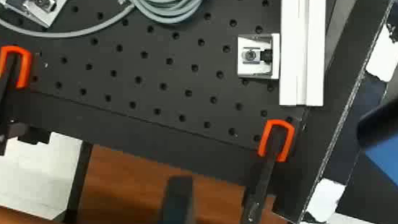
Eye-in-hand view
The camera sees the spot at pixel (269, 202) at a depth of 67 cm.
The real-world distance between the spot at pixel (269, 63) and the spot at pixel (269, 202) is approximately 24 cm.
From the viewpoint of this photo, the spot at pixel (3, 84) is 53 cm away.
